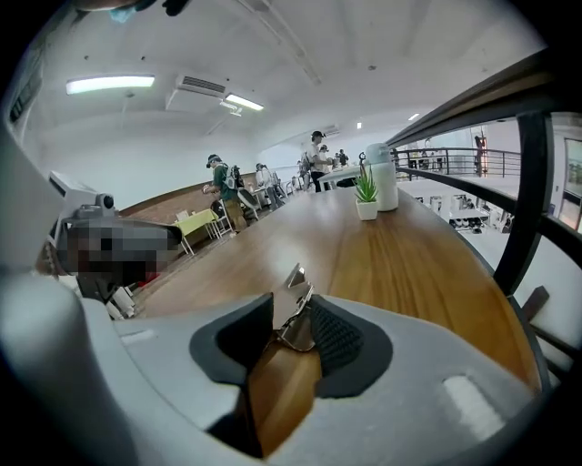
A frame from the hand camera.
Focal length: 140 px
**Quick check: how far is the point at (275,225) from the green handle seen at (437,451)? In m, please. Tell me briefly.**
I can't spot any green handle.

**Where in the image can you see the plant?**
(366,196)

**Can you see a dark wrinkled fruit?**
No

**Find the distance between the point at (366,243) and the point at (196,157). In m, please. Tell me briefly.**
roughly 3.97 metres

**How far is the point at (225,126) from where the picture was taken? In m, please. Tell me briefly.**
Its depth is about 3.35 metres.

